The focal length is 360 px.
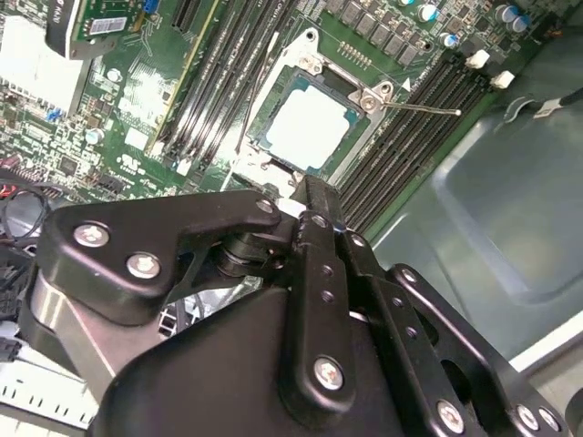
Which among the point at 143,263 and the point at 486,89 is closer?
the point at 143,263

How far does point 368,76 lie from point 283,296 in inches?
7.13

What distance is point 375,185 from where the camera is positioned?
0.26m

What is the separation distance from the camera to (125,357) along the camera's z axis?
0.06 metres

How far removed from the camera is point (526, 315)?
0.463ft

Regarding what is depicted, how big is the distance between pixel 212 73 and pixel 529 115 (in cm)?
18.7

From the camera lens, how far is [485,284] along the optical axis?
171 millimetres

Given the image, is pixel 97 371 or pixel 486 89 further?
pixel 486 89

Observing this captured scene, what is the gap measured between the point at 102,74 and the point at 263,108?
0.10m

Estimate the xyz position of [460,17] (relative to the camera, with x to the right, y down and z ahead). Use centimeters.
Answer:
(9.8, -11.5, 20.6)

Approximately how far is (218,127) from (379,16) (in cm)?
11.9

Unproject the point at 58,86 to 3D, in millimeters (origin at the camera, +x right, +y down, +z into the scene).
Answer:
(-144, -81, 223)

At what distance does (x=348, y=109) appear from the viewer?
229mm

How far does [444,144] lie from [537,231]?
10.1 cm

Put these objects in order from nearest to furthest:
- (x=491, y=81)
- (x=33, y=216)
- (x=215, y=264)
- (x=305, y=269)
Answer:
(x=305, y=269) → (x=215, y=264) → (x=491, y=81) → (x=33, y=216)

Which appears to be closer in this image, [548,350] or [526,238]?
[548,350]

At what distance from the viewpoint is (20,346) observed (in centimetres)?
23.6

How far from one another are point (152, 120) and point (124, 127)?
2.1 centimetres

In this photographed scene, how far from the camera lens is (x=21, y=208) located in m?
0.29

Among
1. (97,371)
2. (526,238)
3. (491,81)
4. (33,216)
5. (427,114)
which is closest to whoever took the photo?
(97,371)

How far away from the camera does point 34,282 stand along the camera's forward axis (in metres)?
0.07

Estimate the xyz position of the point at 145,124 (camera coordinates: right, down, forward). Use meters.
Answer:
(-0.098, -0.062, 0.242)

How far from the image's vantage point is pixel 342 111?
228 mm
